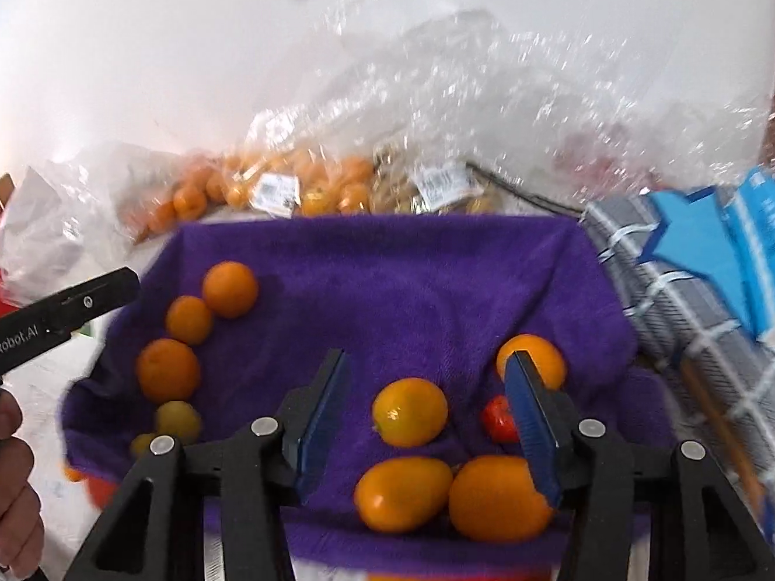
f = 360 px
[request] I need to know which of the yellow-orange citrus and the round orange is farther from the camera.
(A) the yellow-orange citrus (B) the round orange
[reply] A
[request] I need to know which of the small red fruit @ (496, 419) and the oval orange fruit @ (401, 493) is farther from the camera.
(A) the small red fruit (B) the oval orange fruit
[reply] A
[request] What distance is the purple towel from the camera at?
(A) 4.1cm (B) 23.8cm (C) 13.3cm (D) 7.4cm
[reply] B
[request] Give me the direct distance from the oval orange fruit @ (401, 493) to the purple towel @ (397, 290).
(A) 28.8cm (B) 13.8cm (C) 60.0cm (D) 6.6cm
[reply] B
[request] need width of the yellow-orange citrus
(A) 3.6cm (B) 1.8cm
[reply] A
